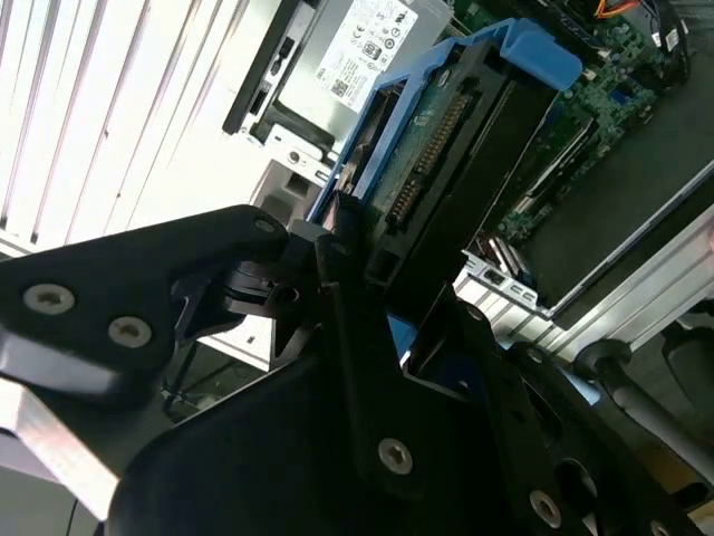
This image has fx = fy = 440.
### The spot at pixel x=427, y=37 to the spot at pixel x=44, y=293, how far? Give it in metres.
About 0.307 metres.

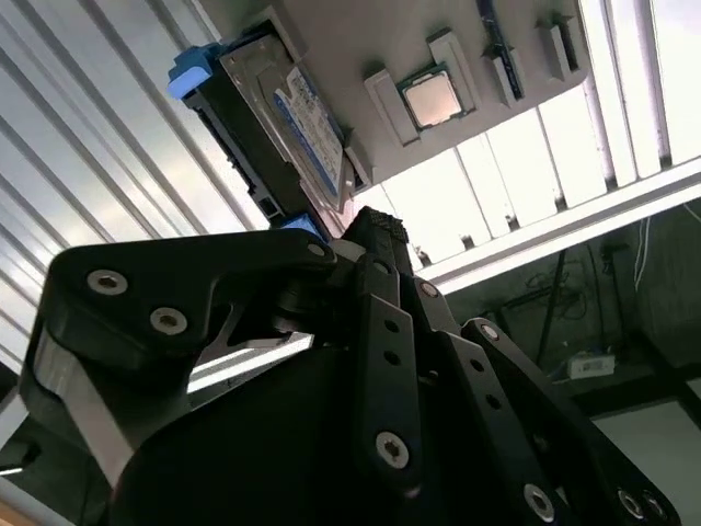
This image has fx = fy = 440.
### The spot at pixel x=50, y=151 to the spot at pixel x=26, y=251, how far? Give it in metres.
About 0.110 metres.

